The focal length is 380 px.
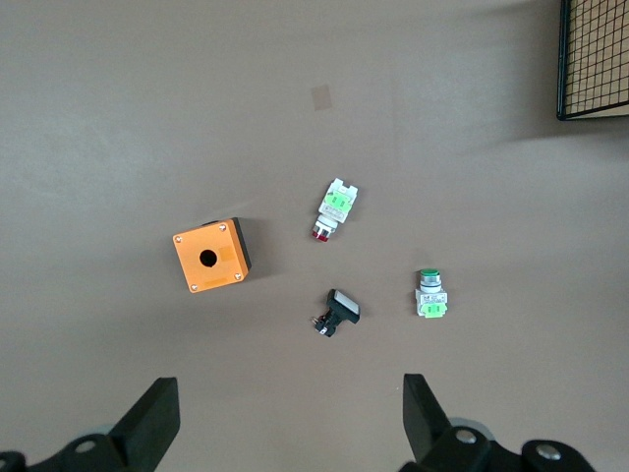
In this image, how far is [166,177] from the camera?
0.516 m

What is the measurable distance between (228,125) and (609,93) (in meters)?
0.455

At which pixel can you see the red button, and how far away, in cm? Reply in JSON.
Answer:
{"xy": [333, 208], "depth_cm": 50.1}

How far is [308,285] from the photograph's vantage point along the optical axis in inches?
21.47

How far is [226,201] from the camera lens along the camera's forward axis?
1.715ft

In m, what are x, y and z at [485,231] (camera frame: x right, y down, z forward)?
(0.235, -0.012, 0.533)

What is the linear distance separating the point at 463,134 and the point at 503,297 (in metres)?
0.241

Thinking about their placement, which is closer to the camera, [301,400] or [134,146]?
[134,146]

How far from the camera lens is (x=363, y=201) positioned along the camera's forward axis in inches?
20.63

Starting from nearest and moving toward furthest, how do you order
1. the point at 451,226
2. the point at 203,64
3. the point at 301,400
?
1. the point at 203,64
2. the point at 451,226
3. the point at 301,400

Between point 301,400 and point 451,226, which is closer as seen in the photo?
point 451,226

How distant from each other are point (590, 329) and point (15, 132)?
2.809ft

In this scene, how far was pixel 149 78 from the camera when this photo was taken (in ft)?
1.619

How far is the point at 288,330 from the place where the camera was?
21.95 inches

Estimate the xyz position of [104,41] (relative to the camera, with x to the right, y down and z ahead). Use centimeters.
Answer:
(-27.4, -25.5, 48.5)

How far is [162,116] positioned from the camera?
502mm

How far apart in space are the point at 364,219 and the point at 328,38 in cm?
23.9

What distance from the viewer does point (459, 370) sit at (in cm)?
57.1
